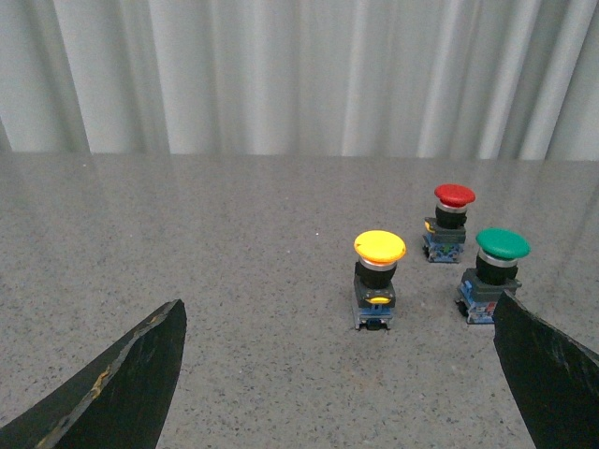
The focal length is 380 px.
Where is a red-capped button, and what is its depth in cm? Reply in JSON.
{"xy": [454, 195], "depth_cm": 35.6}
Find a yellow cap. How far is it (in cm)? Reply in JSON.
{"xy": [379, 247], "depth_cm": 27.7}
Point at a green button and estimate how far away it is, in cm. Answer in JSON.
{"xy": [502, 243], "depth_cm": 28.1}
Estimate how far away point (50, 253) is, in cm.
39.7
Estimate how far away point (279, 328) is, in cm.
30.4
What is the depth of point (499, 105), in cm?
64.2
